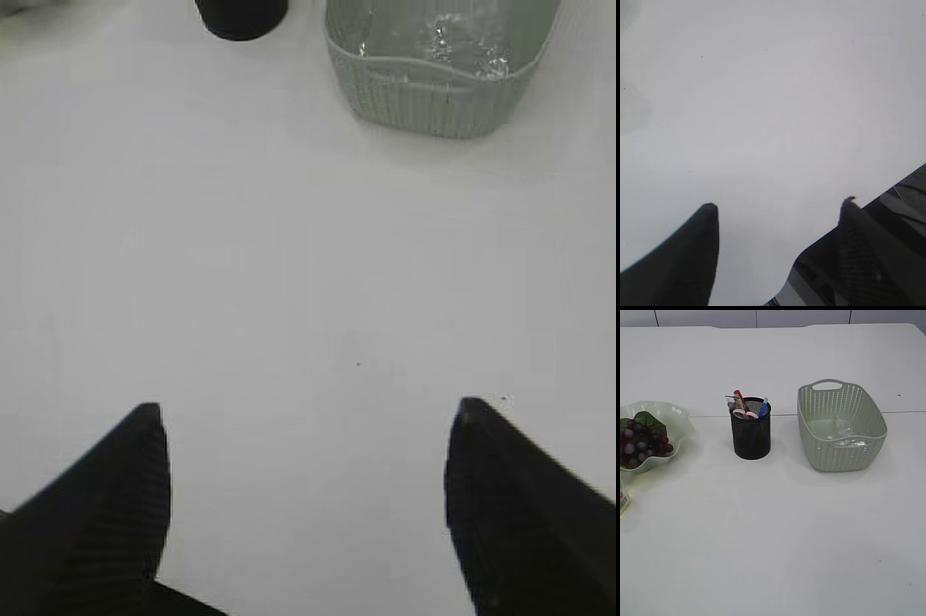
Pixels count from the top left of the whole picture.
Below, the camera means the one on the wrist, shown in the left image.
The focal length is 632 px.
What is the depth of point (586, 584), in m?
0.066
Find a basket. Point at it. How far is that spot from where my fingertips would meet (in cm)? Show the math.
Where the fingertips would meet: at (304, 419), depth ≈ 12.1 cm
Basket: at (437, 105), depth ≈ 43.9 cm
Ahead = object depth − fingertip depth = 43.9 − 12.1 = 31.8 cm
Right of the fingertips ≈ 8.9 cm
Down from the fingertips ≈ -15.0 cm
Straight-line distance = √(ahead² + right² + down²) = √(31.8² + 8.9² + (-15.0)²) = 36.3 cm
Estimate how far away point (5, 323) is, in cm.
48.4
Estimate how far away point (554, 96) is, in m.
0.498
